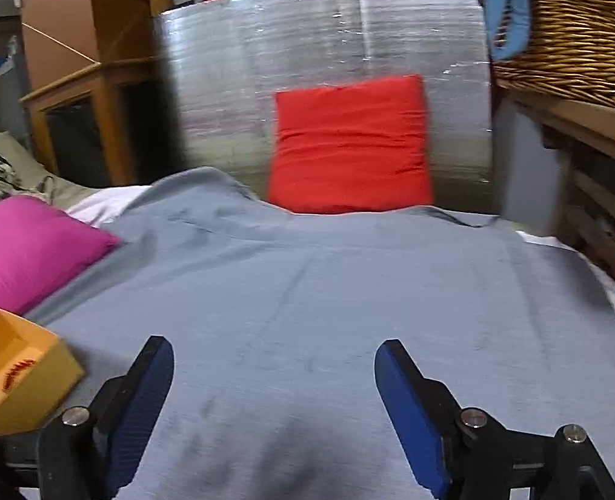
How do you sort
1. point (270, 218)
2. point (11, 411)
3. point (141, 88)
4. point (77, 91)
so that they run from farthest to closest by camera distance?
point (141, 88)
point (77, 91)
point (270, 218)
point (11, 411)

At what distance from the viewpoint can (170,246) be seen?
0.675m

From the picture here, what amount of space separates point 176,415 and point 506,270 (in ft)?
1.549

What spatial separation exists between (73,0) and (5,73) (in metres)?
3.661

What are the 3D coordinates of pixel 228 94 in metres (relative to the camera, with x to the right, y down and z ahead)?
(-0.234, -0.472, 1.046)

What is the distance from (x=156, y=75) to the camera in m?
1.072

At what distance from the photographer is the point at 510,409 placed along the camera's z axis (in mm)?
295

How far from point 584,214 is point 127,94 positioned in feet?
4.562

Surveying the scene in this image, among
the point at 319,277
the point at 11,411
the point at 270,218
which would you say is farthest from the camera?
the point at 270,218

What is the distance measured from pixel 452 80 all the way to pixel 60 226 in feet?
3.202

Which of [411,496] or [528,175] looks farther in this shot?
[528,175]

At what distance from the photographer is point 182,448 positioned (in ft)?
0.966

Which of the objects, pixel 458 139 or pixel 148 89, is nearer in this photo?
pixel 458 139

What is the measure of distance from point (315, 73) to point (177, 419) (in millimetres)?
931

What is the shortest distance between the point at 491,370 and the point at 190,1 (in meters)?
1.284

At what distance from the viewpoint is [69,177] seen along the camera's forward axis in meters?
1.087

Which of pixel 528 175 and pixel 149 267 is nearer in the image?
pixel 149 267

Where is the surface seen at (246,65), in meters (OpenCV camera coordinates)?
(-0.169, -0.541, 0.990)

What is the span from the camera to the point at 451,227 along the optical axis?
66.7 cm

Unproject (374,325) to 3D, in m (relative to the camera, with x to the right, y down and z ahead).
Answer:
(0.080, 0.090, 0.433)

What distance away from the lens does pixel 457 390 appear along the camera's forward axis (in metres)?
0.332

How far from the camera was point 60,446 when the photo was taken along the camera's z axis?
0.059m

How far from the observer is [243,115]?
1.072m
